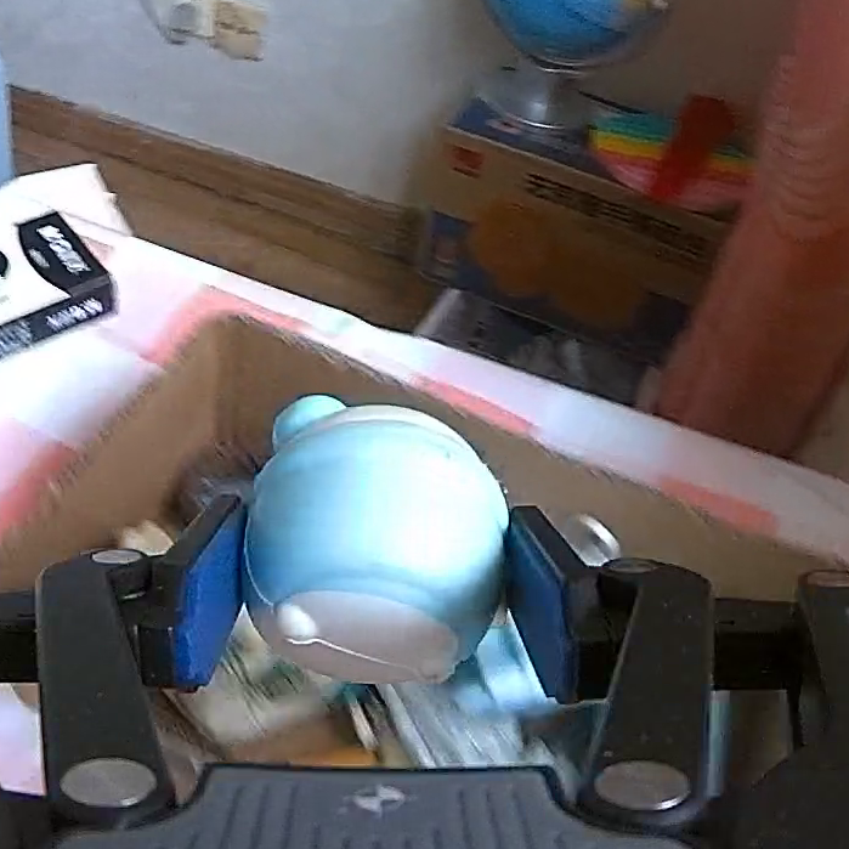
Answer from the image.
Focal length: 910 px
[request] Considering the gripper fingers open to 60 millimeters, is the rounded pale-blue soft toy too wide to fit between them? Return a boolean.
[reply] False
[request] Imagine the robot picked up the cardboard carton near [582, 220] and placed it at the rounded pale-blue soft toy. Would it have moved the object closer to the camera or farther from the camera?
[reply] closer
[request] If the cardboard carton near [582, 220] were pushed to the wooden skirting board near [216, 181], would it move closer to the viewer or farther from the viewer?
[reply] farther
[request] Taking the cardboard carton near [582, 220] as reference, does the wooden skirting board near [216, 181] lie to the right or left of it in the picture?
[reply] left
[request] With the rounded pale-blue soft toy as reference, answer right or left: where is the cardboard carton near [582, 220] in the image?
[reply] right
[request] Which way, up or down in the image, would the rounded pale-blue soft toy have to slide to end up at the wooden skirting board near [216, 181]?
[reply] up
